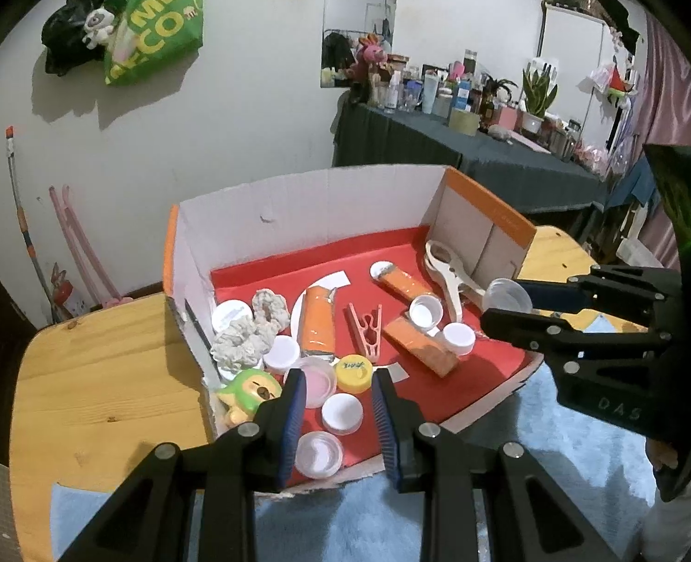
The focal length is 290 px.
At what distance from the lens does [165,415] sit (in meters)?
0.173

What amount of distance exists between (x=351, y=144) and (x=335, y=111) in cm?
15.2

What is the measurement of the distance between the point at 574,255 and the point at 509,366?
0.344m

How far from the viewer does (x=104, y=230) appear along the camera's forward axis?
2.579ft

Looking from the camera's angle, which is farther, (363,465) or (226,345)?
(226,345)

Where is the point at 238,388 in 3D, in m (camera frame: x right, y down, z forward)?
(-0.067, 0.067, 0.160)

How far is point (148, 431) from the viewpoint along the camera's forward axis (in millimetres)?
161

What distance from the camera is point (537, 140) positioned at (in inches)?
35.26

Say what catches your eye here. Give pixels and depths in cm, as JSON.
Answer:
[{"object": "wooden table", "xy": [97, 353], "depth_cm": 20.1}, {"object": "green toy", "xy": [247, 391], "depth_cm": 15.9}, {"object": "cardboard box", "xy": [301, 205], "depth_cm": 24.3}, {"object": "pink clothes peg", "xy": [366, 326], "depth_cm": 23.0}, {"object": "yellow cap", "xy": [354, 366], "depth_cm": 20.1}, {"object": "blue cloth", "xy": [545, 451], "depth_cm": 16.1}]

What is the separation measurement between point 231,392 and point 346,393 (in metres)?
0.082

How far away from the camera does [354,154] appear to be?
3.182 feet

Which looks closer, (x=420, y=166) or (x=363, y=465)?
(x=363, y=465)

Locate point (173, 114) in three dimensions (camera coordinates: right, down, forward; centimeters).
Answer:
(-55.2, -56.1, 68.4)

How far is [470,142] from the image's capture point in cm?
63.8

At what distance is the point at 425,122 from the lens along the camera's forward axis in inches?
28.89

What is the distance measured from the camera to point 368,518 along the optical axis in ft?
0.438

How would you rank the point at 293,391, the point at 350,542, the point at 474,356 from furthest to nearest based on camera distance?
the point at 474,356 → the point at 350,542 → the point at 293,391

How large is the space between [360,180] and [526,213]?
0.730 metres
